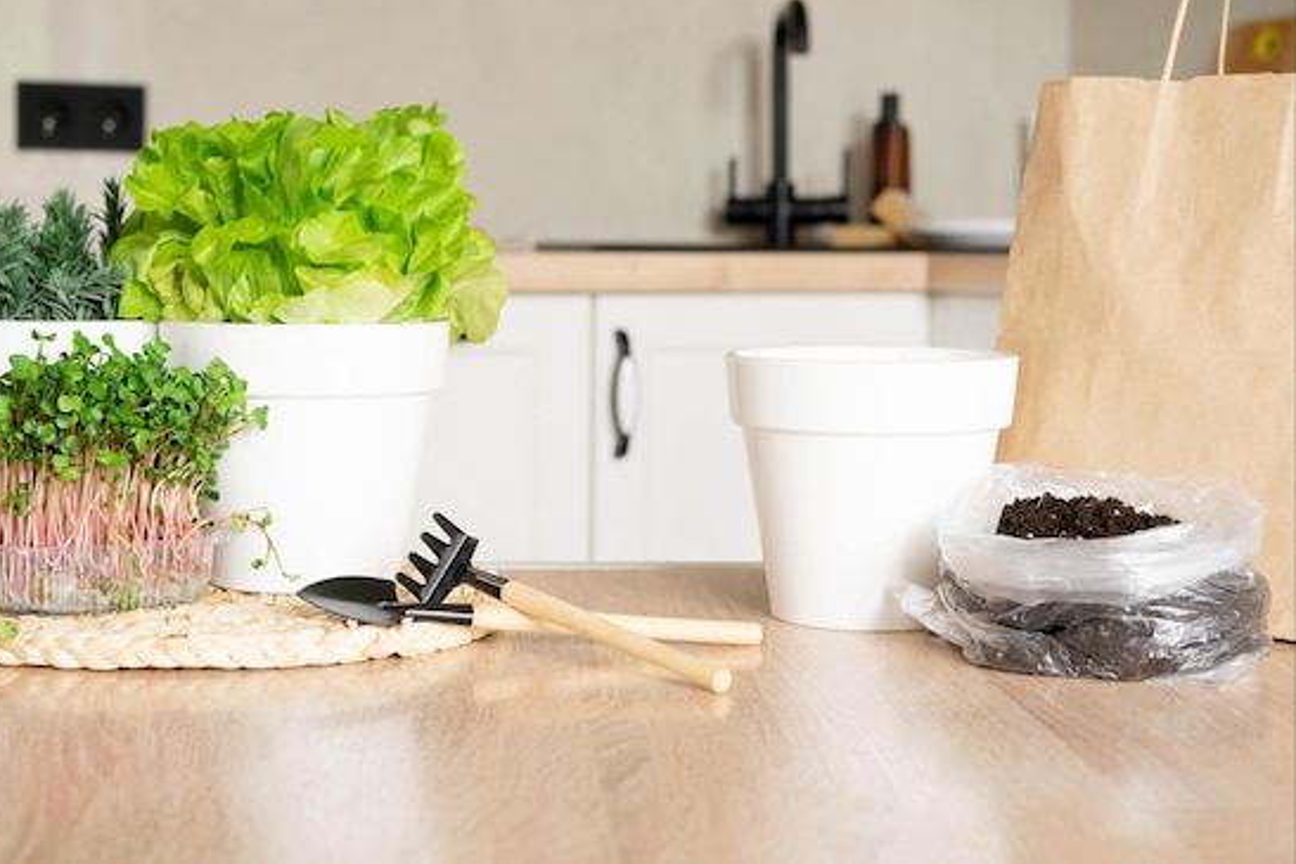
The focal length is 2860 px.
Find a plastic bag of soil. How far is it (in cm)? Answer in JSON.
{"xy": [1098, 578], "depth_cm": 154.5}
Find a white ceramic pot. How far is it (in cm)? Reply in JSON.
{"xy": [861, 467], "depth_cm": 164.3}
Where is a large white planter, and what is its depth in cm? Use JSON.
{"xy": [321, 443], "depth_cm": 168.3}
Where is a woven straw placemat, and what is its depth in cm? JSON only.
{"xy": [164, 635], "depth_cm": 156.0}
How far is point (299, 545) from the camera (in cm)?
169.6
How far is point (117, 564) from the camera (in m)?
1.606
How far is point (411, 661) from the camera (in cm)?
157.0
